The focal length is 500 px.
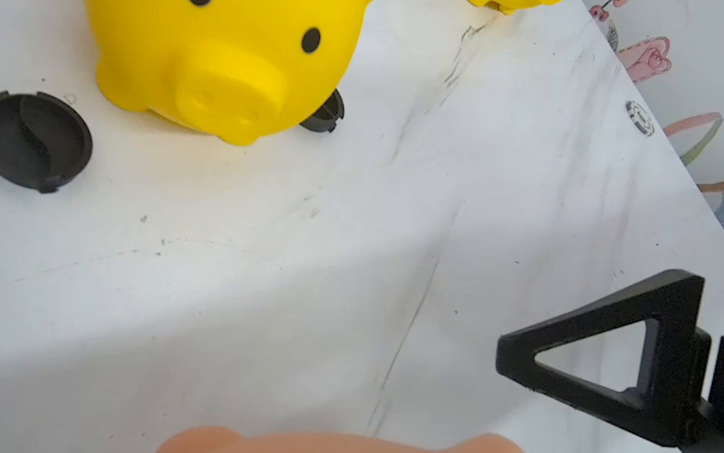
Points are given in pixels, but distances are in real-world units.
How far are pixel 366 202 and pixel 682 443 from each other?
0.531 feet

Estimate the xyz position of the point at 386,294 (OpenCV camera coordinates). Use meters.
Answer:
(0.010, 0.031, 0.239)

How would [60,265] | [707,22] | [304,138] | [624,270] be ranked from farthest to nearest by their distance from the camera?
[707,22], [624,270], [304,138], [60,265]

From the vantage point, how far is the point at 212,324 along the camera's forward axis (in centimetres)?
17.9

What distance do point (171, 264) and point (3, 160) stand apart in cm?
6.2

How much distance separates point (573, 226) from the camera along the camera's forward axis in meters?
0.381

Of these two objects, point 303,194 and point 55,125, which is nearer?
point 55,125

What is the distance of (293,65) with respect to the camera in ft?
0.544

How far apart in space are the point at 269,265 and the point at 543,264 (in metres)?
0.199

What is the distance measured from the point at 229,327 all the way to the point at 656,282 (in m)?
0.160

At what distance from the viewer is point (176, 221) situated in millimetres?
190

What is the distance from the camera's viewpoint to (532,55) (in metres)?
0.480

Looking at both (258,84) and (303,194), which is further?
(303,194)

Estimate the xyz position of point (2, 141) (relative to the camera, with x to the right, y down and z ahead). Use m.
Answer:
(-0.120, -0.026, 0.159)

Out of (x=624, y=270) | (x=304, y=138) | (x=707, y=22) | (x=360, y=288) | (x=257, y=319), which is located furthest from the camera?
(x=707, y=22)

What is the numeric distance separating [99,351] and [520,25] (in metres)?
0.463

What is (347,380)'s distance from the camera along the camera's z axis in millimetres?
203

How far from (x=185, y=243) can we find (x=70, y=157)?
0.159ft

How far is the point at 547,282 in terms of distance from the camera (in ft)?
1.073

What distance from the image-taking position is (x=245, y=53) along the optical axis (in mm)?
156

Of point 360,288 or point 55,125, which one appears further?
point 360,288

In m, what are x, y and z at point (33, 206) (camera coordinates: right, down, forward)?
(-0.110, -0.006, 0.159)

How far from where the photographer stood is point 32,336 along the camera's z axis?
0.141m
